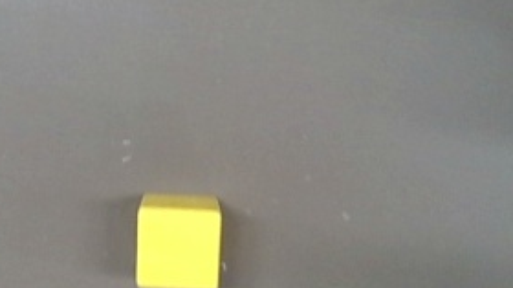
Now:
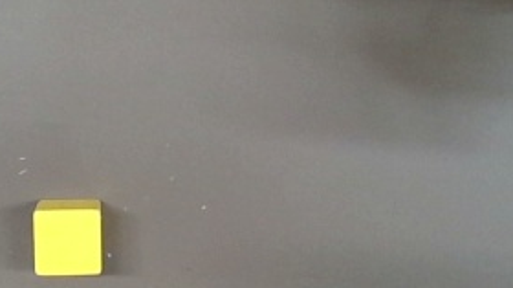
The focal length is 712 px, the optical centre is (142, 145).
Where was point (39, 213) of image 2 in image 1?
[145, 211]
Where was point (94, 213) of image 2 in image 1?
[213, 216]
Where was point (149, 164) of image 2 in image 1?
[281, 158]
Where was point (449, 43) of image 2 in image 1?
out of view
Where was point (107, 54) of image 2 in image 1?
[237, 20]
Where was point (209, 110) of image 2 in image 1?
[361, 96]
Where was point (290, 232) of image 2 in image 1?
[453, 253]
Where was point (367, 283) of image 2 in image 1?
out of view
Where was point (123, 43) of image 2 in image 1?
[258, 7]
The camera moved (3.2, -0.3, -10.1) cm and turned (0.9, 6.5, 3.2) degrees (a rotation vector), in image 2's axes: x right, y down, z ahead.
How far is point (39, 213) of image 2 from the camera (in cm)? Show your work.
In image 1: (145, 211)
Lens distortion: small
Without the rotation = (145, 211) rotated by (-0.9, -6.5, -3.2) degrees = (68, 225)
Shift in x = 68 - 39 = 29 px
Pixels from centre = 68 - 142 = -74 px
Depth = (focal length × move right - pixels from centre × move ahead) / shift = (712 × 3.2 - (-74) × (-10.1)) / 29 = (2278.4 - 747.4) / 29 = 1531 / 29 = 52.8 cm
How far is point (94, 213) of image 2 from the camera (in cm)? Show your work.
In image 1: (213, 216)
Lens distortion: small
Without the rotation = (213, 216) rotated by (-0.9, -6.5, -3.2) degrees = (136, 225)
Shift in x = 136 - 94 = 42 px
Pixels from centre = 136 - 142 = -6 px
Depth = (focal length × move right - pixels from centre × move ahead) / shift = (712 × 3.2 - (-6) × (-10.1)) / 42 = (2278.4 - 60.6) / 42 = 2217.8 / 42 = 52.8 cm
